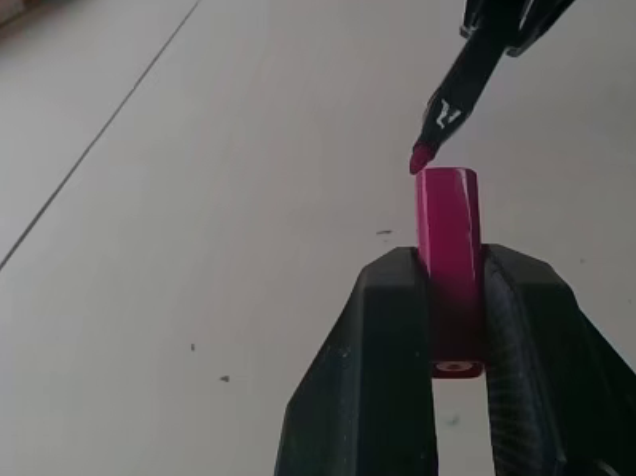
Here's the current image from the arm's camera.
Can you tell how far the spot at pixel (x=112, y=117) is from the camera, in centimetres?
35.4 centimetres
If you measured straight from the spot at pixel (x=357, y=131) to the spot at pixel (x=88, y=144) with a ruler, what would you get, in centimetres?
14.2 centimetres
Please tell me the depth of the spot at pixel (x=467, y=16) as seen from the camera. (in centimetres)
16.5 centimetres
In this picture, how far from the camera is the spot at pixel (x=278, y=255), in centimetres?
25.5 centimetres
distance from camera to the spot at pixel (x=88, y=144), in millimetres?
337 millimetres
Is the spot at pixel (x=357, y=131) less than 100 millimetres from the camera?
No
